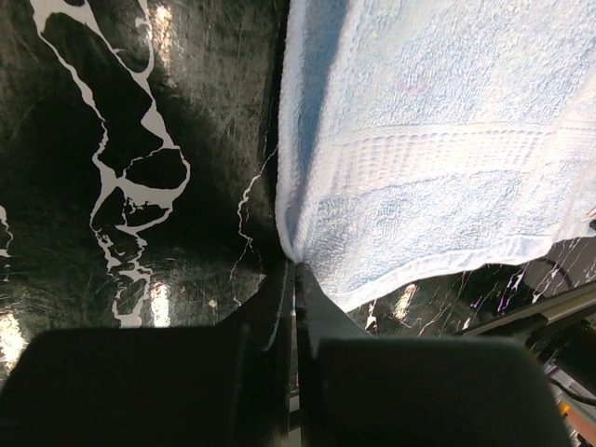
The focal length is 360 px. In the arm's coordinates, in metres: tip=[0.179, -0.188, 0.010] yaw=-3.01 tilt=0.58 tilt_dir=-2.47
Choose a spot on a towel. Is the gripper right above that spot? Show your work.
Towel: pixel (438, 118)
Where the gripper would land: (293, 272)
Error right in the picture ≈ 0.064 m
Error up in the picture ≈ 0.056 m
Picture right, in the arm's axes = (cos(yaw), sin(yaw)) = (cos(-3.01), sin(-3.01)) = (-0.991, -0.131)
Picture up, in the arm's axes = (-sin(yaw), cos(yaw)) = (0.131, -0.991)
Move = error right × picture right + error up × picture up = 0.064 × (-0.991, -0.131) + 0.056 × (0.131, -0.991) = (-0.056, -0.064) m
Target = tip + move = (0.179, -0.188) + (-0.056, -0.064) = (0.123, -0.252) m
Distance to move = √((-0.056)² + (-0.064)²) = 0.085 m
Lined up (within 0.02 m)? 0.085 ≥ 0.02, so no
